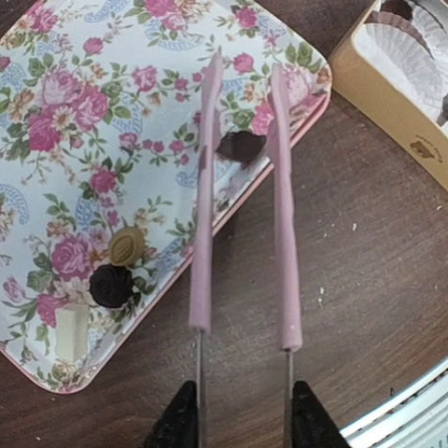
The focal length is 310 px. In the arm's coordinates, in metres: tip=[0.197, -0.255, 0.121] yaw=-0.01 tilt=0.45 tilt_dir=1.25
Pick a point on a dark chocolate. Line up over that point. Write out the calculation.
Dark chocolate: pixel (112, 282)
Spot straight below the gripper: (219, 312)
Gap right in the picture ≈ -0.065 m
Gap up in the picture ≈ 0.023 m
Picture right, in the arm's axes = (cos(yaw), sin(yaw)) = (cos(-0.01), sin(-0.01)) = (1.000, -0.010)
Picture up, in the arm's axes = (-sin(yaw), cos(yaw)) = (0.010, 1.000)
Move = gap right × picture right + gap up × picture up = -0.065 × (1.000, -0.010) + 0.023 × (0.010, 1.000) = (-0.065, 0.024) m
Target = tip + move = (0.197, -0.255) + (-0.065, 0.024) = (0.132, -0.231) m
Distance to move = √((-0.065)² + 0.024²) = 0.069 m
Lined up before moving (within 0.02 m)? 0.069 ≥ 0.02, so no
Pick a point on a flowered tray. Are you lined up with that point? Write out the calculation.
Flowered tray: pixel (66, 142)
Spot straight below the gripper: (219, 312)
Gap right in the picture ≈ -0.103 m
Gap up in the picture ≈ 0.111 m
Picture right, in the arm's axes = (cos(yaw), sin(yaw)) = (cos(-0.01), sin(-0.01)) = (1.000, -0.010)
Picture up, in the arm's axes = (-sin(yaw), cos(yaw)) = (0.010, 1.000)
Move = gap right × picture right + gap up × picture up = -0.103 × (1.000, -0.010) + 0.111 × (0.010, 1.000) = (-0.102, 0.112) m
Target = tip + move = (0.197, -0.255) + (-0.102, 0.112) = (0.095, -0.143) m
Distance to move = √((-0.102)² + 0.112²) = 0.151 m
Lined up (within 0.02 m)? 0.151 ≥ 0.02, so no
